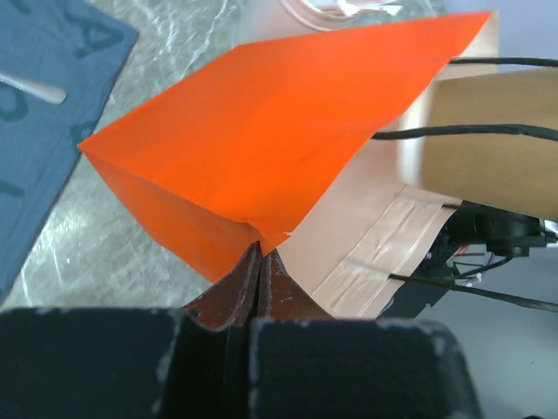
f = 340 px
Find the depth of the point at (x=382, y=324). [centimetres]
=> Depth: 3.3 cm.
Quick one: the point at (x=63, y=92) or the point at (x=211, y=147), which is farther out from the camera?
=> That would be the point at (x=63, y=92).
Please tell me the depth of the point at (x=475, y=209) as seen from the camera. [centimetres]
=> About 50.6 cm from the camera.
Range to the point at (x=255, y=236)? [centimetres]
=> About 13.8 cm.
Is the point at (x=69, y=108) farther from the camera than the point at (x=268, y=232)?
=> Yes.
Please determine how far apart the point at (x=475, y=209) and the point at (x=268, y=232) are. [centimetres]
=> About 47.9 cm, straight-line.
